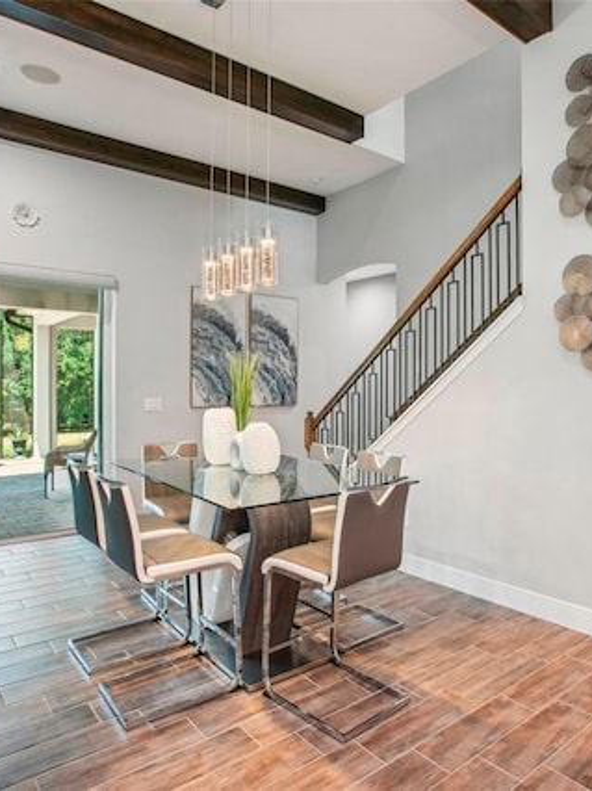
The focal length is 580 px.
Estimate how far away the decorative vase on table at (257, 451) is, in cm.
335.9
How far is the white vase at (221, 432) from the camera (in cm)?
368.4
